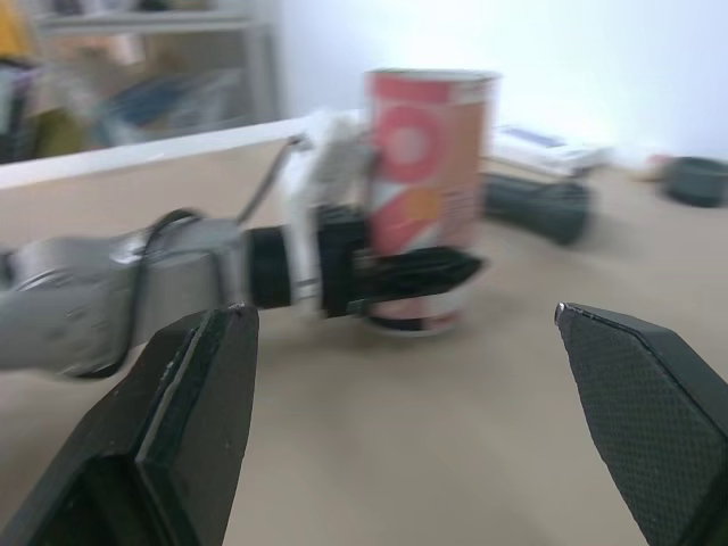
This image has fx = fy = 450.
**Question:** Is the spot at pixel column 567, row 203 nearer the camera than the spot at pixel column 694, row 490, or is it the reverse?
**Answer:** spot at pixel column 694, row 490

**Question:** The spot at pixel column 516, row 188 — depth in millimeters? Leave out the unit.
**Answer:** 429

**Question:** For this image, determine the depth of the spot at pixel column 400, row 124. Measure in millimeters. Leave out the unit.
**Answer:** 218

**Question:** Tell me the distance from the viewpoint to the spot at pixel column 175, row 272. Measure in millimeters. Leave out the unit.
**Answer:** 224

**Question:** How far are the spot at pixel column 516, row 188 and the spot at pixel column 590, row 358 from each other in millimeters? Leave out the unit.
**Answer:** 370

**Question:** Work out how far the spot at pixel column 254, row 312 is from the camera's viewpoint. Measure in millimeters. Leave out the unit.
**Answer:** 99

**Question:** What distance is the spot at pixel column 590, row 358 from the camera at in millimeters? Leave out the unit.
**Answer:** 88

